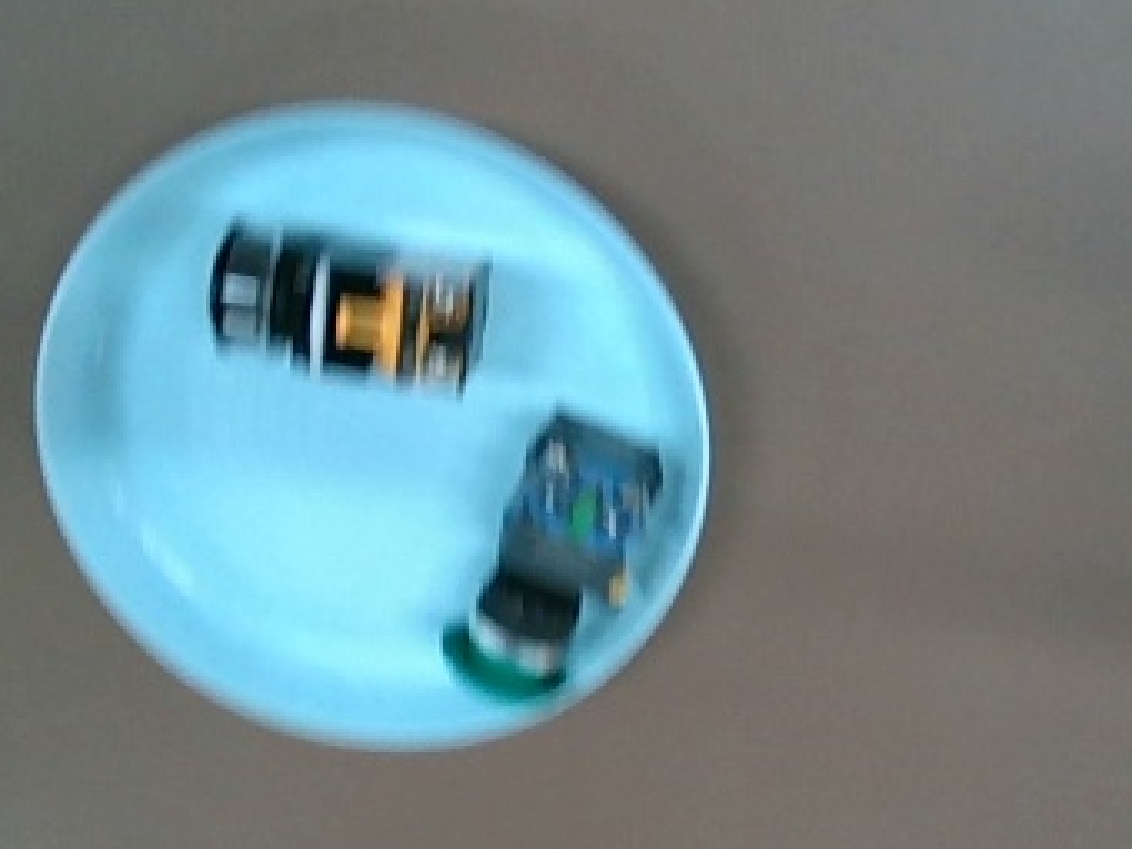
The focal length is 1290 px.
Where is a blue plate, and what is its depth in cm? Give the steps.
Location: (291, 531)
Edges: (38, 426), (707, 426)
Span in pixels = 707 − 38 = 669 px
Actual span ≈ 18.5 cm
Depth = focal length × actual span / span in pixels = 1290 × 18.5 / 669 = 35.7 cm
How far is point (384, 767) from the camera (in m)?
0.414
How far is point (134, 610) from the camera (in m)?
0.377
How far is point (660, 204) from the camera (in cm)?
34.2
